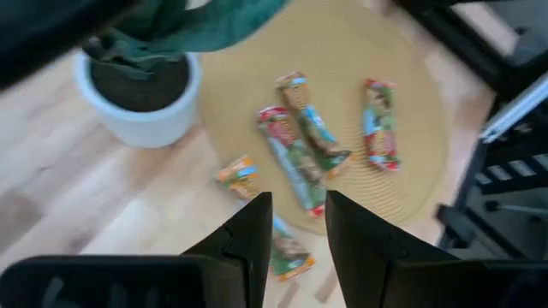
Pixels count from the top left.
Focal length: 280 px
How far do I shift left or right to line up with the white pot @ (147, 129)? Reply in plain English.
It's 121 millimeters left.
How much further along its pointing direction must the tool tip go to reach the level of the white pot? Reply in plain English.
About 135 millimeters.
